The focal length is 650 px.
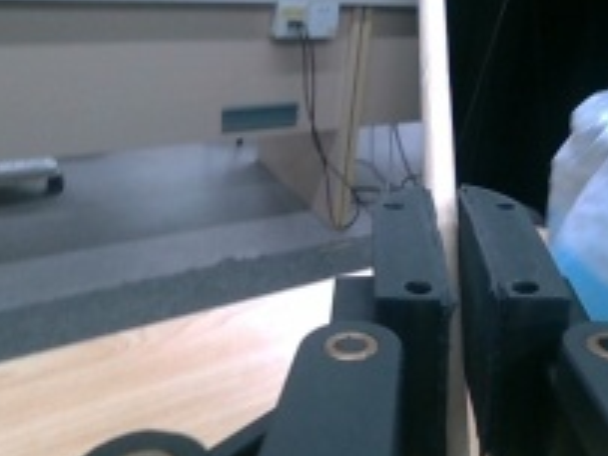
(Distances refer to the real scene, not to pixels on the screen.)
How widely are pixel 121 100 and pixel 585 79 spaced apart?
3.610ft

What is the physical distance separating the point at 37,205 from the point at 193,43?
29.77 inches

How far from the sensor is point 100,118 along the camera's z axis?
1528mm

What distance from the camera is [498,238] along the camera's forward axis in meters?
0.09

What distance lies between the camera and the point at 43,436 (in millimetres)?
451

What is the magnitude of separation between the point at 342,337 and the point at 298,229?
6.175 ft

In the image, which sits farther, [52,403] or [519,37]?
[519,37]

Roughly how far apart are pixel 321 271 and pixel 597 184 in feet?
5.01

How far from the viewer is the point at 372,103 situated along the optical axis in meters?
1.84

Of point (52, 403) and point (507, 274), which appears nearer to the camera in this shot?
point (507, 274)

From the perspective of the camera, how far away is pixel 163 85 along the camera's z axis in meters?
1.55

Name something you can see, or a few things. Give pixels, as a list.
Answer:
- chopstick [432,73]

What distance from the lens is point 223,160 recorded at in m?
2.37

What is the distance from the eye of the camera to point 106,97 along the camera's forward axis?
1511mm

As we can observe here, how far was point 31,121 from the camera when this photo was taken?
1.47 meters

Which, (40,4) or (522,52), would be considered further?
(522,52)

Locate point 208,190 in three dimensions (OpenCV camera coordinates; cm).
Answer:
(-30.1, -12.3, 214.5)

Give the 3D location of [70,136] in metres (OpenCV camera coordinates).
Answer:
(-0.518, -0.207, 1.520)
